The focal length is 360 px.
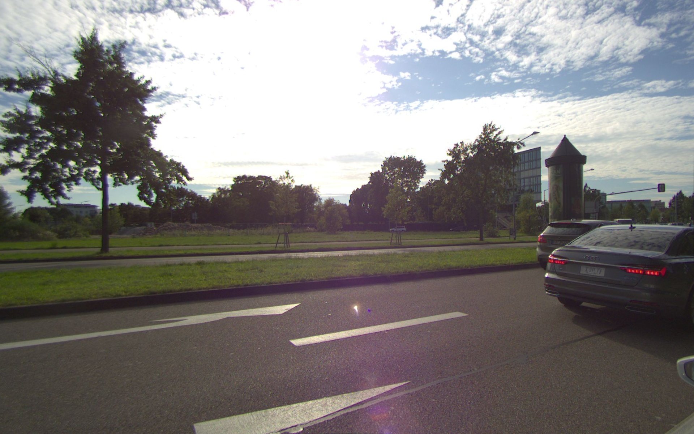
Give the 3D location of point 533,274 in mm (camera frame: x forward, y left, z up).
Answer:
(5758, -2978, -851)

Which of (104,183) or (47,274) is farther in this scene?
(104,183)

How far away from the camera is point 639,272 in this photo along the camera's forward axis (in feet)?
15.1

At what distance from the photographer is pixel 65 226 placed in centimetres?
4911

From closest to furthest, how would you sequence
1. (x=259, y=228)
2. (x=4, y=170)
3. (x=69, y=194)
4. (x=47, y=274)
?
(x=47, y=274)
(x=4, y=170)
(x=69, y=194)
(x=259, y=228)

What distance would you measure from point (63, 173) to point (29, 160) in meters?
1.49

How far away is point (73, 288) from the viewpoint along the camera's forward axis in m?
6.25

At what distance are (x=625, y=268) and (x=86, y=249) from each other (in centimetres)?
2432

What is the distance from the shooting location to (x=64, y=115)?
60.0 ft

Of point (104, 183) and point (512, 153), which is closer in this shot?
point (104, 183)

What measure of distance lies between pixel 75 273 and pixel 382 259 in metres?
7.65

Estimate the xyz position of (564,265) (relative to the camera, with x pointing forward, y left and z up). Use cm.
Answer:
(534, -322, -66)

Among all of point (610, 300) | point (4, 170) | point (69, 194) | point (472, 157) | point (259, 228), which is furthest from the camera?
point (259, 228)

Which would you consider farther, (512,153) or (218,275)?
(512,153)

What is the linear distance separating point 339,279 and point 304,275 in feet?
2.58

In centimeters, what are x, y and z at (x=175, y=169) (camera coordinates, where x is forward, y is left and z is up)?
(1942, 948, 264)

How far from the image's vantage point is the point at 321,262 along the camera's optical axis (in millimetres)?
9876

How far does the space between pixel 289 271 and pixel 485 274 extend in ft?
17.3

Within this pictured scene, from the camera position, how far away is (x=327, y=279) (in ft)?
26.2

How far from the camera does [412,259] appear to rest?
437 inches

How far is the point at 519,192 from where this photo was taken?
59.8 metres

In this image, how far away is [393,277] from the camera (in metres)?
8.89

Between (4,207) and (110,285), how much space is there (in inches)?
3249
